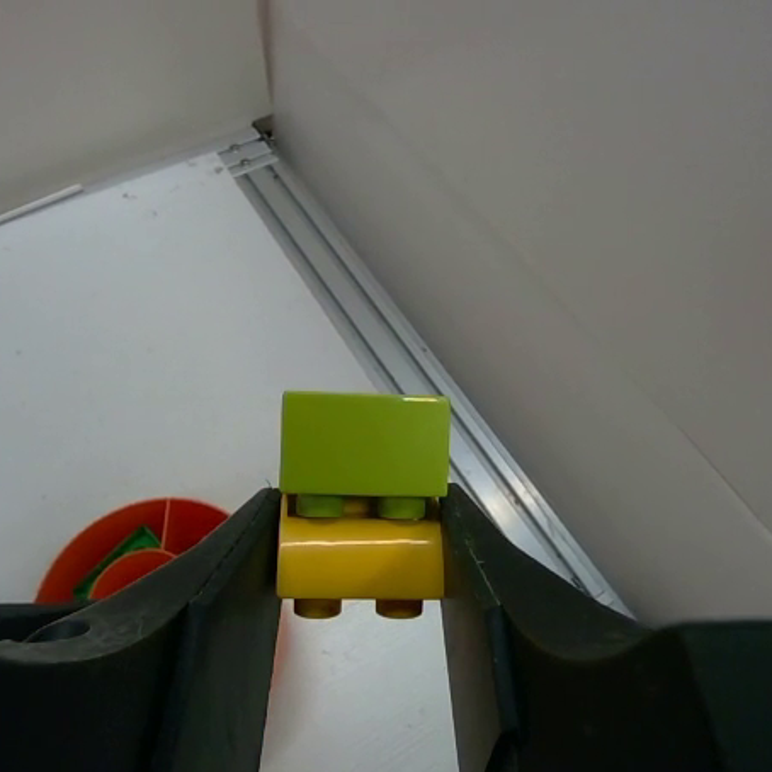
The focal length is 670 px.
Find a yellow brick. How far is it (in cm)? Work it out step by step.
Location: (357, 560)
Edges: (361, 517), (361, 599)
Size in the image = 599 - 517 = 82 px
Real size ≈ 1.5 cm
Distance = focal length * real size / size in the image = 670 * 1.5 / 82 = 12.3 cm
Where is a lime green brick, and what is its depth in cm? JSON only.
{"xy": [361, 442], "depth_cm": 13.1}
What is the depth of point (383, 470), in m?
0.130
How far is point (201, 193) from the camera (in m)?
0.721
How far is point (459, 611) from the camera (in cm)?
10.5
